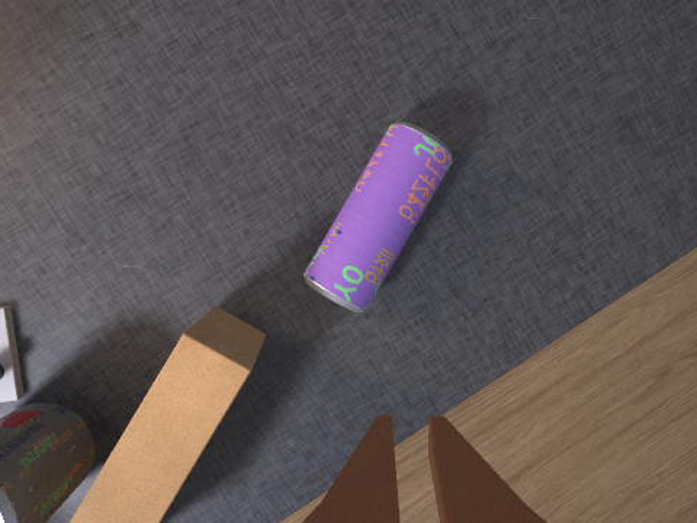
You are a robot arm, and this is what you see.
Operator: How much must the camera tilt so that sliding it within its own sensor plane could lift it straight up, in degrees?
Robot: 84
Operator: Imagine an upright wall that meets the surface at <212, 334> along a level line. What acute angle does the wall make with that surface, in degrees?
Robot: 0
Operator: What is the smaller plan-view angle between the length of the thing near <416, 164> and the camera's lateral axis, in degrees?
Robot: 60
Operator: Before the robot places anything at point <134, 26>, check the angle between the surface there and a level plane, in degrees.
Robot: 0
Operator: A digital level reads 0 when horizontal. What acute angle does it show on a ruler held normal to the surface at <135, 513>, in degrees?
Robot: 90
